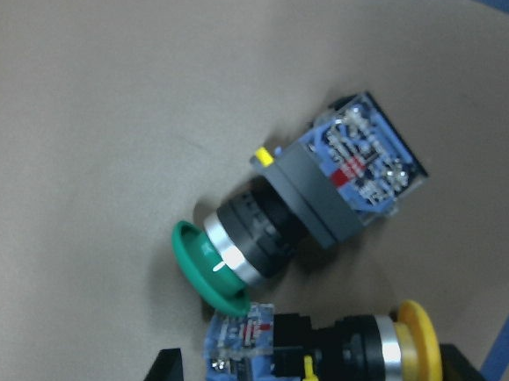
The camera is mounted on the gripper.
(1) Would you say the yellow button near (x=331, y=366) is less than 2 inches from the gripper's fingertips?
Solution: Yes.
